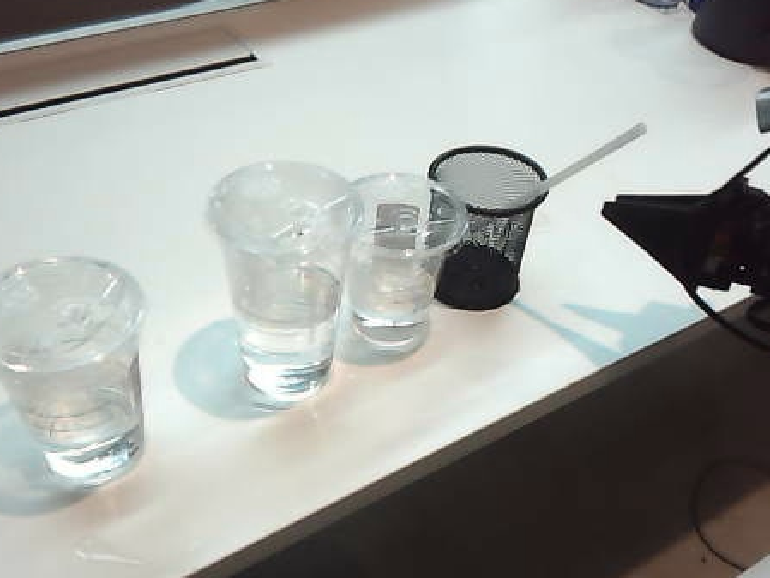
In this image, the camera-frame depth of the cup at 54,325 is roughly 43 centimetres.
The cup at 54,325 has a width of 9 centimetres.
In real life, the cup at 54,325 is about 14 centimetres long.
